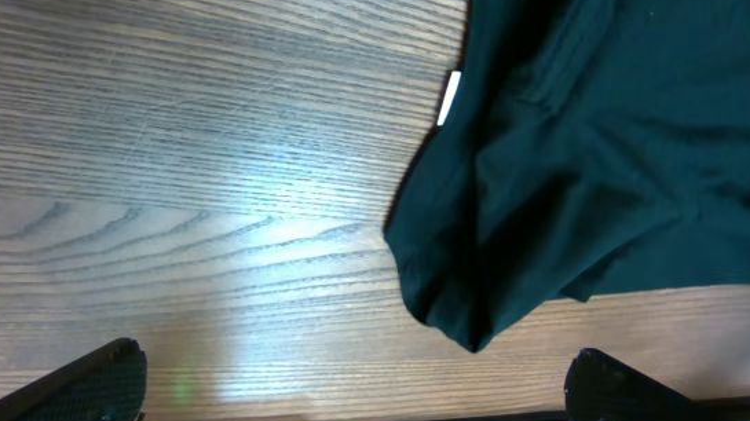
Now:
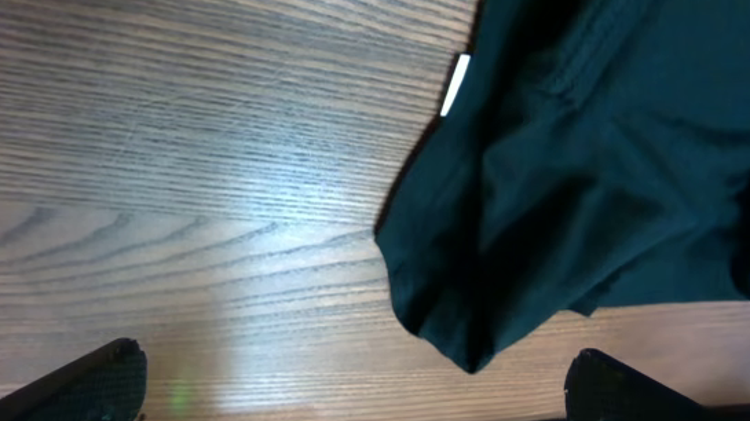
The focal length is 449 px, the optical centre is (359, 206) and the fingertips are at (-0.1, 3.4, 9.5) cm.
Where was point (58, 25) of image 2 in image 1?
[79, 39]
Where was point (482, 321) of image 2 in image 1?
[482, 306]
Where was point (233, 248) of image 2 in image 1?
[232, 240]
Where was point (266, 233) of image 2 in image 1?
[263, 226]
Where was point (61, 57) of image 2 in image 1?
[80, 66]
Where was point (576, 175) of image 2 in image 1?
[561, 172]
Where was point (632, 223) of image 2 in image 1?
[615, 213]
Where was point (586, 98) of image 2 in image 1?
[563, 104]
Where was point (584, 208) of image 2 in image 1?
[570, 201]
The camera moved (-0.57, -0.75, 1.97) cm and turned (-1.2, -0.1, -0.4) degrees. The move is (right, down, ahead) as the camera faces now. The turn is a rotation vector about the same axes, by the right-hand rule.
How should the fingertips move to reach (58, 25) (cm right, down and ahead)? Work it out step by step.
Match in image 1: (79, 39)
Lens distortion: small
Corrected for the turn = (79, 39) rotated by (1.2, 0.1, 0.4) degrees = (79, 26)
Parallax in x = 79 - 58 = 21 px
Pixels from centre = 79 - 359 = -280 px
Depth = (focal length × move right - pixels from centre × move ahead) / parallax = (449 × (-0.57) - (-280) × 1.97) / 21 = (-255.93 - (-551.6)) / 21 = 295.67 / 21 = 14.1 cm
Right of the camera ≈ -9.6 cm
Down from the camera ≈ -5.8 cm
Offset = (right, down, depth) - fingertips = (-9.6, -5.8, 14.1) - (-0.1, 3.4, 9.5) = (-9.5, -9.2, 4.6) cm
Would closing now pinch that exact spot? no
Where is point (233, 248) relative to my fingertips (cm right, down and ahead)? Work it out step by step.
Match in image 1: (232, 240)
Lens distortion: small
Corrected for the turn = (232, 240) rotated by (1.2, 0.1, 0.4) degrees = (233, 230)
Parallax in y = 230 - 248 = -18 px
Pixels from centre = 230 - 206 = 24 px
Depth = (focal length × move down - pixels from centre × move ahead) / parallax = (449 × (-0.75) - 24 × 1.97) / (-18) = (-336.75 - 47.28) / (-18) = -384.03 / (-18) = 21.3 cm
Right of the camera = (x - centre x) × depth / focal length = (233 - 359) × 21.3 / 449 = -6.0 cm
Down from the camera = (y - centre y) × depth / focal length = (248 - 206) × 21.3 / 449 = 2.0 cm
Offset = (right, down, depth) - fingertips = (-6.0, 2.0, 21.3) - (-0.1, 3.4, 9.5) = (-5.9, -1.4, 11.8) cm
Would closing now pinch that exact spot? no
